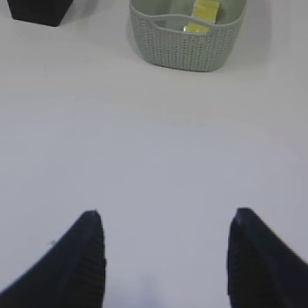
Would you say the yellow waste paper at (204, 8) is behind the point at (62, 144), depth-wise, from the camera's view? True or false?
true
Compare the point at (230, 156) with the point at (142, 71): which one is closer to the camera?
the point at (230, 156)
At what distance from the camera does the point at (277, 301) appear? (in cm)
approx. 7.6 cm
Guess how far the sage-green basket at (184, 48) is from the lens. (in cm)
approx. 54.7 cm
